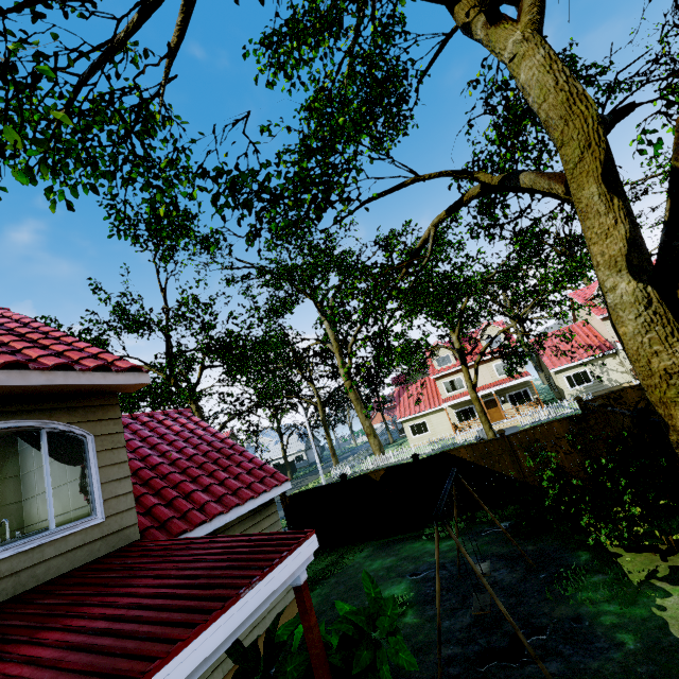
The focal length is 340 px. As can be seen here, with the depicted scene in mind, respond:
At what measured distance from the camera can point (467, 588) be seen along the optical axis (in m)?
7.74

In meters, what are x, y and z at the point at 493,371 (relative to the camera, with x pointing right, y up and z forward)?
(14.66, -3.07, 32.25)

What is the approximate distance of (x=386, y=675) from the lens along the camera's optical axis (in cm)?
402

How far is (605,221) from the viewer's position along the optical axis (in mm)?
2670

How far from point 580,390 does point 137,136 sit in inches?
1399

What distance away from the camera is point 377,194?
482 centimetres

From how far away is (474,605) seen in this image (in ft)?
19.4

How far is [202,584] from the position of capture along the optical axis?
132 inches

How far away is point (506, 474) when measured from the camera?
11.3m

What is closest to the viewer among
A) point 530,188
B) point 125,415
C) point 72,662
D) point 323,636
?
point 72,662

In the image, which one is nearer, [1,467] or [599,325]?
[1,467]

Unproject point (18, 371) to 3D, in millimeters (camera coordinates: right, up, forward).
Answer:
(-4250, -429, 4496)

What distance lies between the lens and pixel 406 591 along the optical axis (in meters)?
8.47

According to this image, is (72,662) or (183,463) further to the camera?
(183,463)

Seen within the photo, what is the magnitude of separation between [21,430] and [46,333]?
2.99 meters

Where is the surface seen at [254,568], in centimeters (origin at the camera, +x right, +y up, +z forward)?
(-88, -236, 351)

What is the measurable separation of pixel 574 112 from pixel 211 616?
502 cm

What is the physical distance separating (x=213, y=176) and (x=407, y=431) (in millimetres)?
34427

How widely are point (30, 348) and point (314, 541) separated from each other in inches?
204

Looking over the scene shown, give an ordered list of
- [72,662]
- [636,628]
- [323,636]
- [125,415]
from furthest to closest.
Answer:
[125,415], [636,628], [323,636], [72,662]

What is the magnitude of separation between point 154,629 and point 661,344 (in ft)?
14.8

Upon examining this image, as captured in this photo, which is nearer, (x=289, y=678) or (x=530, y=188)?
(x=530, y=188)

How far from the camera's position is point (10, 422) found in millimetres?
4590
